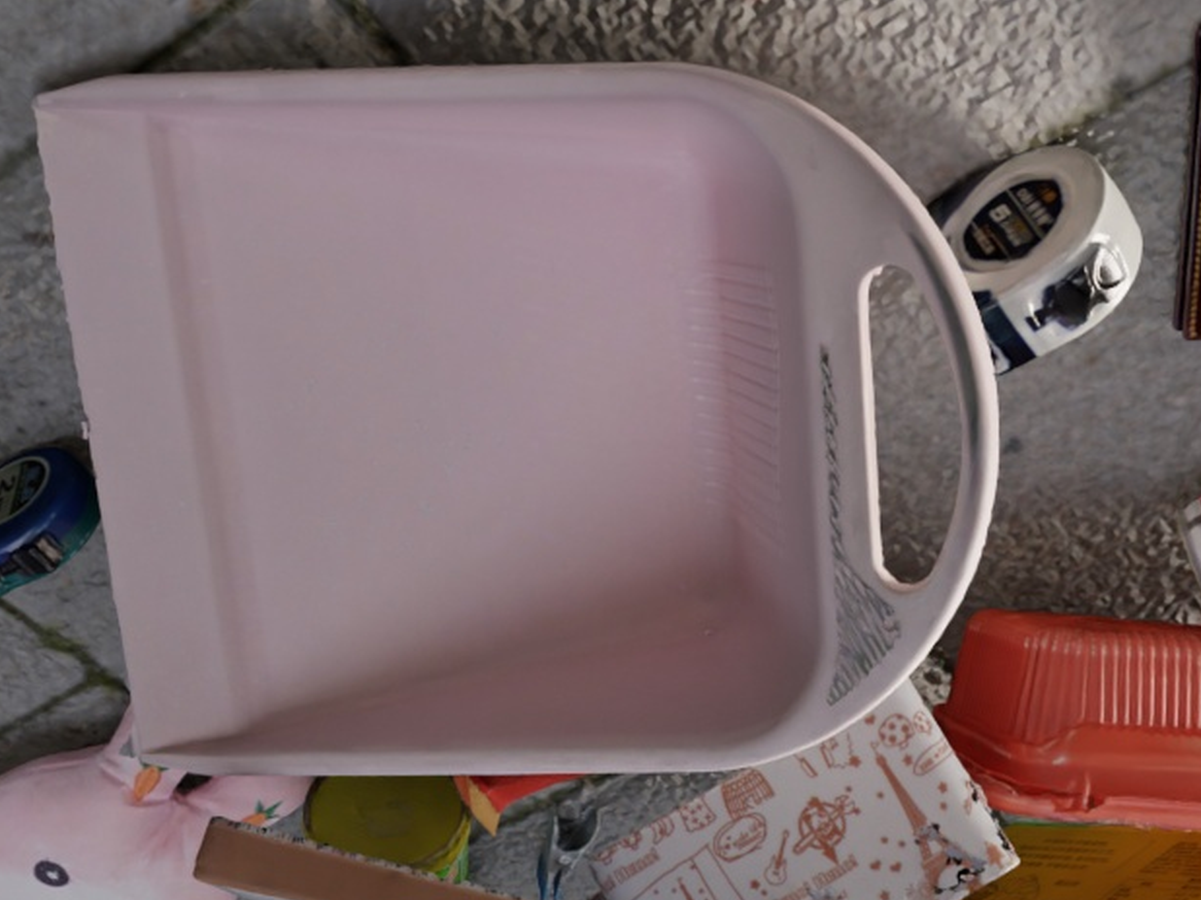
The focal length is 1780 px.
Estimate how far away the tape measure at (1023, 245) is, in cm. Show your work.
Opposite edges: (1002, 160), (1082, 335)
Real size ~ 6.2 cm
Size in pixels = sqrt((1082 - 1002)**2 + (335 - 160)**2) = 192 px
Distance from the camera = focal length * real size / size in pixels = 1780 * 6.2 / 192 = 57.5 cm
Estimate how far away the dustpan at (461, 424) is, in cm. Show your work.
Opposite edges: (84, 418), (995, 418)
Real size ~ 26.7 cm
Size in pixels = 995 - 84 = 911 px
Distance from the camera = focal length * real size / size in pixels = 1780 * 26.7 / 911 = 52.2 cm
